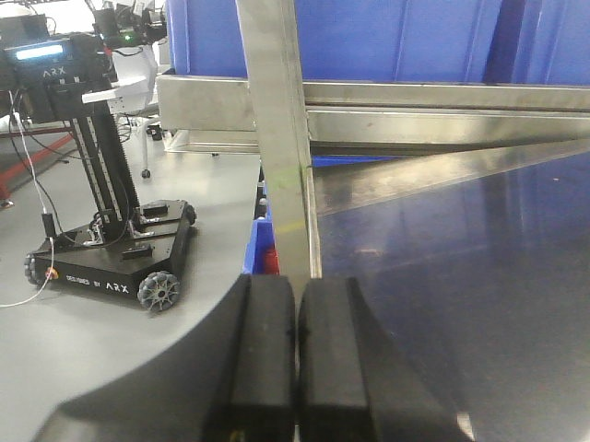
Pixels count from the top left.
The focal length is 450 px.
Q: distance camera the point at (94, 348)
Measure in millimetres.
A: 1505
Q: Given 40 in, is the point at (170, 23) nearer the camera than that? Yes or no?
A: Yes.
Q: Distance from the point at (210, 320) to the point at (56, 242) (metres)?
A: 1.990
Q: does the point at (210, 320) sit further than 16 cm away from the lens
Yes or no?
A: No.
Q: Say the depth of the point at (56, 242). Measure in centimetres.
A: 185.7
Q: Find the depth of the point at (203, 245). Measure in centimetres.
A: 206.5
